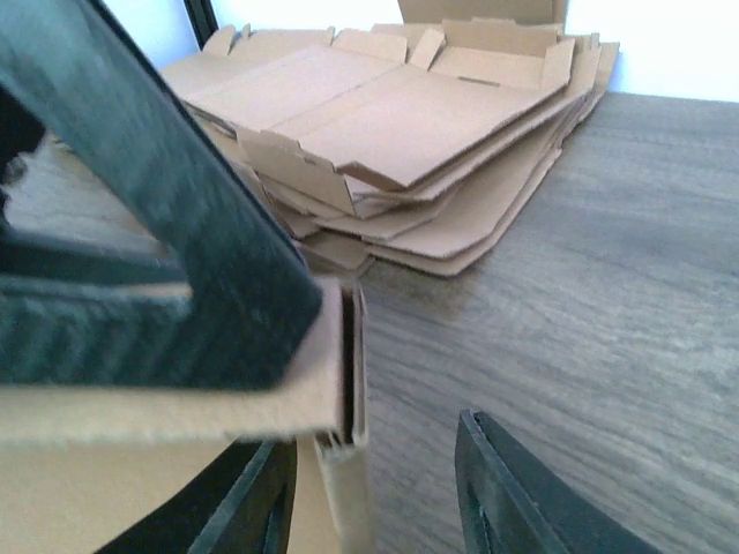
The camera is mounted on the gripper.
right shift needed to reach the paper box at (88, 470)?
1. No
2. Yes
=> 1
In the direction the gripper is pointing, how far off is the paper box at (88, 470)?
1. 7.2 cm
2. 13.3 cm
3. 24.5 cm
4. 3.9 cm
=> 1
